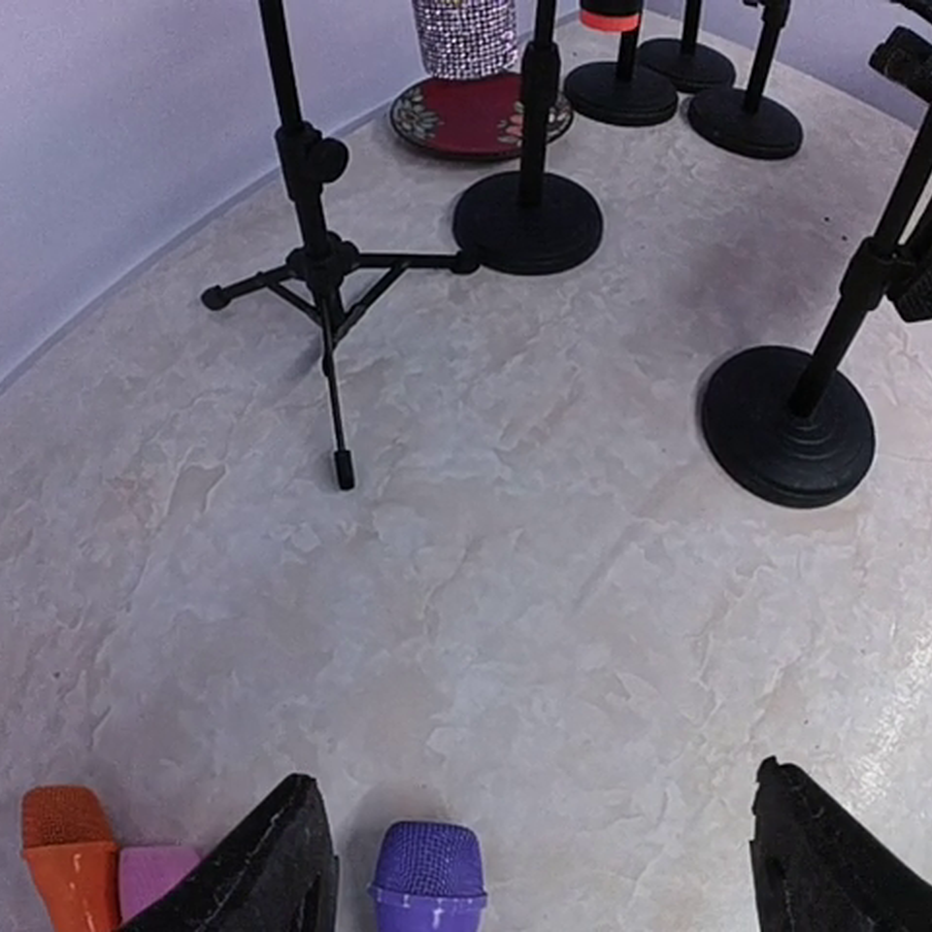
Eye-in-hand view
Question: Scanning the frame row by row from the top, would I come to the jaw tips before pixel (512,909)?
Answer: Yes.

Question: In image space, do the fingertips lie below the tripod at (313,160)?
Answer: Yes.

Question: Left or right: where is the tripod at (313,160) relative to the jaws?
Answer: Left.

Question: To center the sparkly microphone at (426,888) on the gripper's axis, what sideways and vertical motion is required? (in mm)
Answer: 43 mm left, 160 mm down.

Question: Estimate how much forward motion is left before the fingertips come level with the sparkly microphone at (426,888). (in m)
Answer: Approximately 0.072 m.

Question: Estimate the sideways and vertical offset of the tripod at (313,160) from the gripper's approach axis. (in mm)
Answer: 102 mm left, 89 mm up.

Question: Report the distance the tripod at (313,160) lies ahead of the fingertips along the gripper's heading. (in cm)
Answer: Approximately 25.9 cm.

